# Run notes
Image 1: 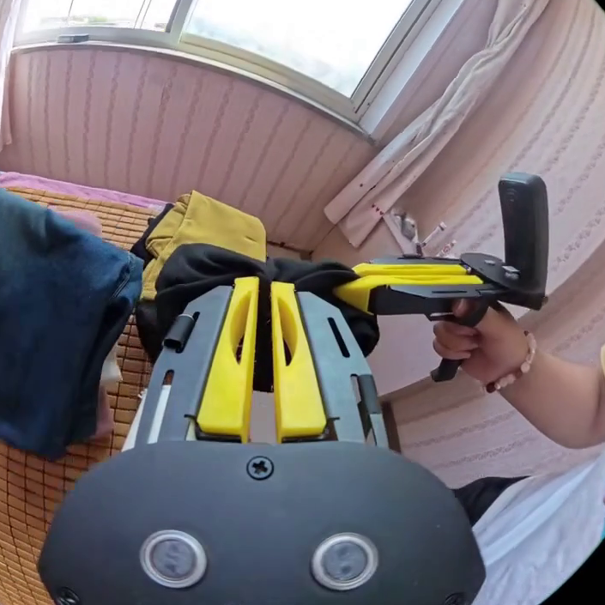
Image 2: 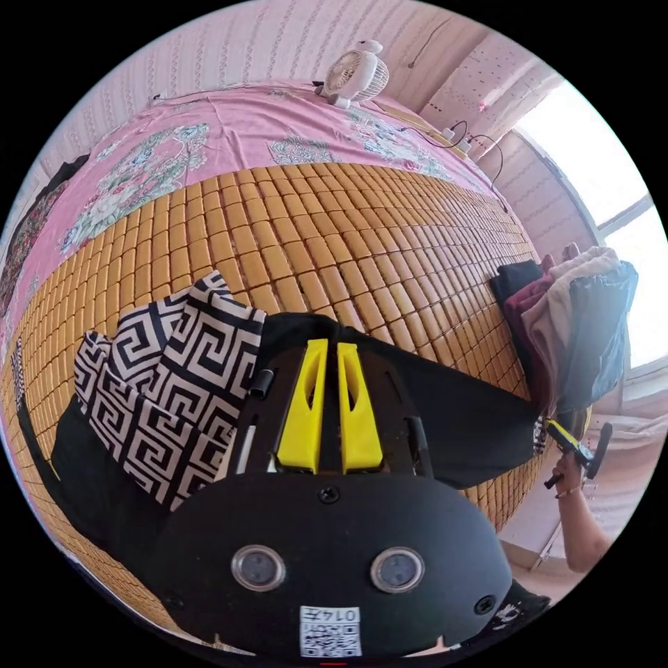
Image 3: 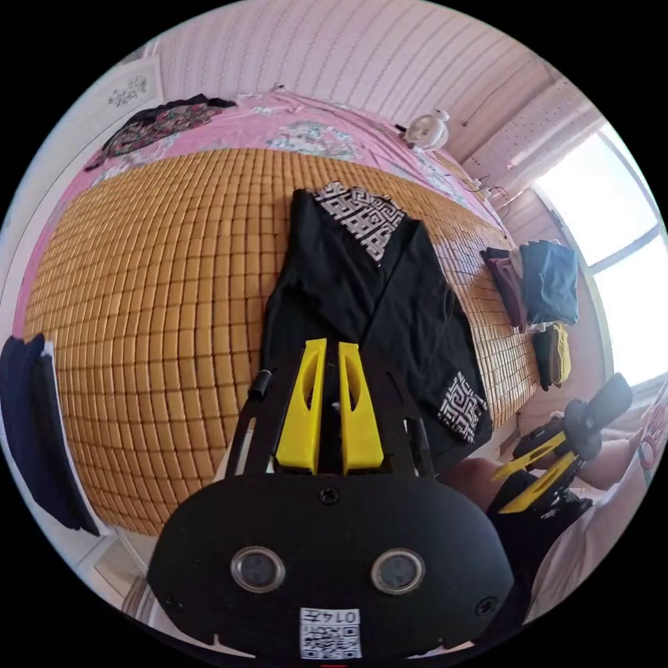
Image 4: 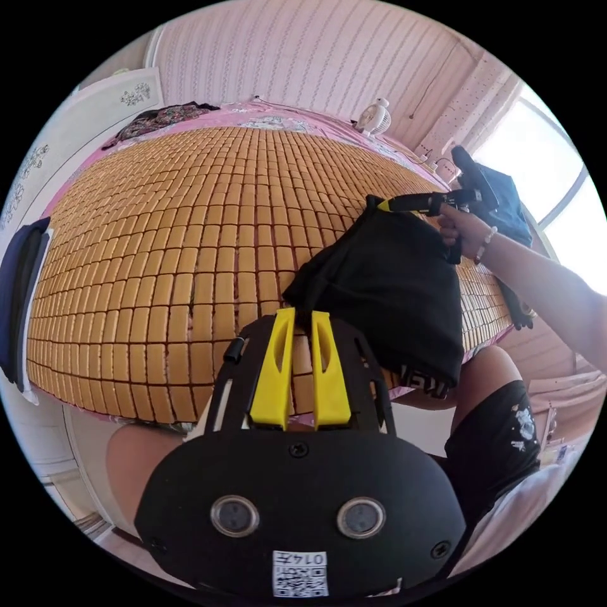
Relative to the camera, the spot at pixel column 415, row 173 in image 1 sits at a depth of 82.9 cm.
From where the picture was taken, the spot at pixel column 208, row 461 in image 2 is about 12.3 cm away.
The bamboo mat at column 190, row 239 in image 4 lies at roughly 18.6 cm from the camera.
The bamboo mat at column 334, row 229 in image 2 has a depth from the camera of 21.8 cm.
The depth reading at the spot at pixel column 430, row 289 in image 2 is 24.4 cm.
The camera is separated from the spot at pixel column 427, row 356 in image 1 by 83.2 cm.
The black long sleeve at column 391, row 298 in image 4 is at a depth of 19.7 cm.
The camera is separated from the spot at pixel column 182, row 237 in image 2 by 16.2 cm.
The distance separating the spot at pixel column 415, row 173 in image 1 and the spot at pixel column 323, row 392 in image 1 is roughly 102.9 cm.
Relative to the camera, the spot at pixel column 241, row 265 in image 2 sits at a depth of 17.7 cm.
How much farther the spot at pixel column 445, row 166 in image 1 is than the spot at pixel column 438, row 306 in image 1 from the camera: 66.7 cm.
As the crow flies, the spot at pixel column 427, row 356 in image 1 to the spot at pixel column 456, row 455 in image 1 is 41.2 cm.
